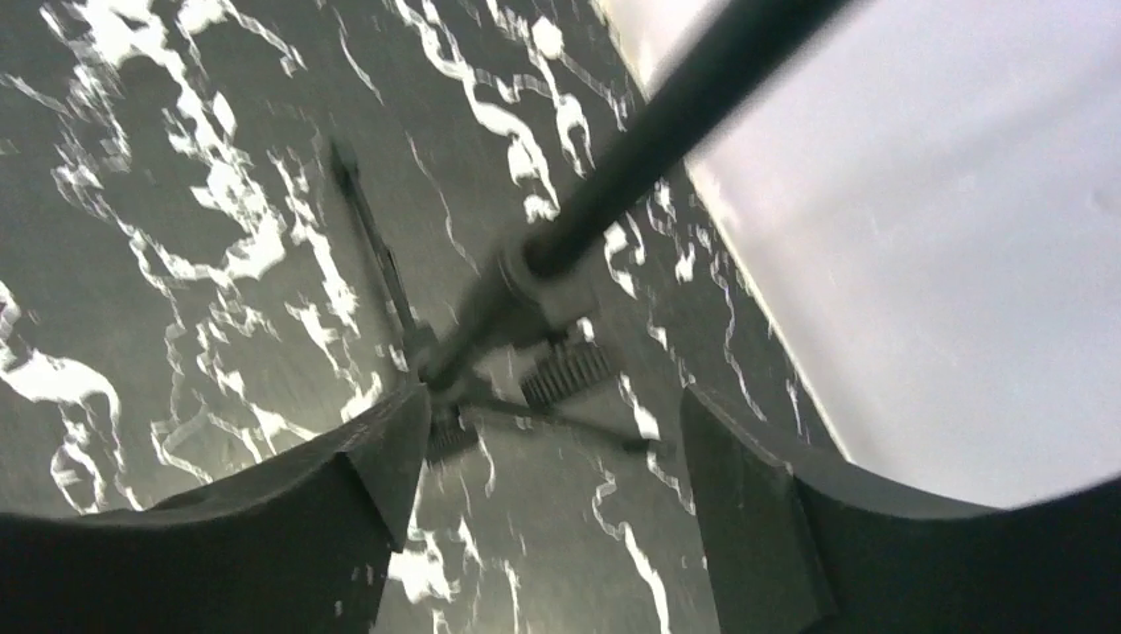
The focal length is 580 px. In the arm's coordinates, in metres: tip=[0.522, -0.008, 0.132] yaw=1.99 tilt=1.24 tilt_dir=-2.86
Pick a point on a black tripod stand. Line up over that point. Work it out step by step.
Black tripod stand: pixel (621, 177)
Spot straight below the gripper: (464, 435)
Error right in the picture: about -0.013 m (measured parallel to the ground, though from here the point appears right of the landing spot)
Error up in the picture: about 0.013 m
Picture right, in the arm's axes = (cos(yaw), sin(yaw)) = (cos(1.99), sin(1.99)) = (-0.407, 0.913)
Picture up, in the arm's axes = (-sin(yaw), cos(yaw)) = (-0.913, -0.407)
Move = error right * picture right + error up * picture up = -0.013 * (-0.407, 0.913) + 0.013 * (-0.913, -0.407) = (-0.007, -0.017) m
Goal = tip + move = (0.522, -0.008) + (-0.007, -0.017) = (0.515, -0.025) m
Distance to move = sqrt((-0.007)^2 + (-0.017)^2) = 0.018 m
Lined up before the move (within 0.02 m)? 0.018 < 0.02, so yes
